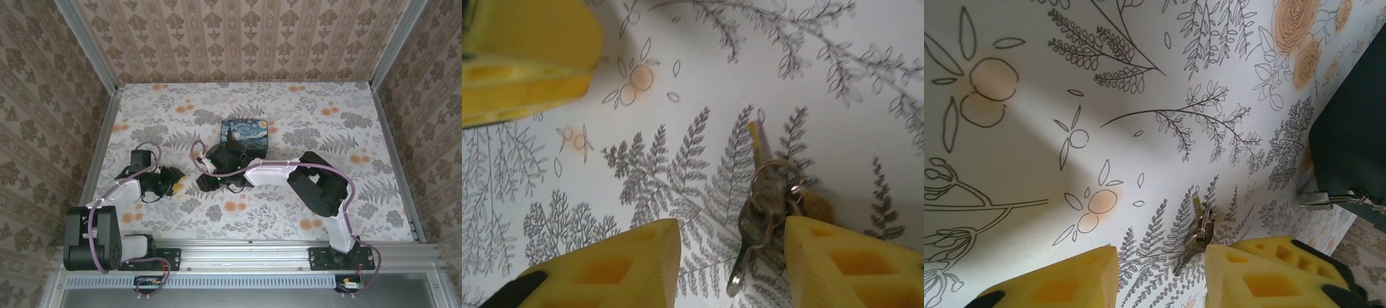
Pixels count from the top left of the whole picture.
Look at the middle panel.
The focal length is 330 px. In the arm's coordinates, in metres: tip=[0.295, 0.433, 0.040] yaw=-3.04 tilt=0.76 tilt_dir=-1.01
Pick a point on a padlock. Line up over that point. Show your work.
Padlock: pixel (819, 204)
Going straight down, the gripper lands at: (756, 223)
Gap right in the picture ~ 0.021 m
Gap up in the picture ~ 0.006 m
Picture right, in the arm's axes = (cos(yaw), sin(yaw)) = (cos(-3.04), sin(-3.04)) = (-0.995, -0.101)
Picture up, in the arm's axes = (-sin(yaw), cos(yaw)) = (0.101, -0.995)
Move = gap right * picture right + gap up * picture up = 0.021 * (-0.995, -0.101) + 0.006 * (0.101, -0.995) = (-0.020, -0.008) m
Target = tip + move = (0.295, 0.433) + (-0.020, -0.008) = (0.275, 0.425) m
Distance to move = sqrt((-0.020)**2 + (-0.008)**2) = 0.022 m
Lined up to begin with (within 0.02 m)? 0.022 >= 0.02, so no
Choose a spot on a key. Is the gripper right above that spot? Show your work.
Key: pixel (755, 149)
Going straight down, the gripper lands at: (756, 223)
Gap right in the picture ~ 0.000 m
Gap up in the picture ~ 0.025 m
Picture right, in the arm's axes = (cos(yaw), sin(yaw)) = (cos(-3.04), sin(-3.04)) = (-0.995, -0.101)
Picture up, in the arm's axes = (-sin(yaw), cos(yaw)) = (0.101, -0.995)
Move = gap right * picture right + gap up * picture up = 0.000 * (-0.995, -0.101) + 0.025 * (0.101, -0.995) = (0.003, -0.025) m
Target = tip + move = (0.295, 0.433) + (0.003, -0.025) = (0.298, 0.408) m
Distance to move = sqrt(0.003**2 + (-0.025)**2) = 0.025 m
Lined up (within 0.02 m)? 0.025 >= 0.02, so no
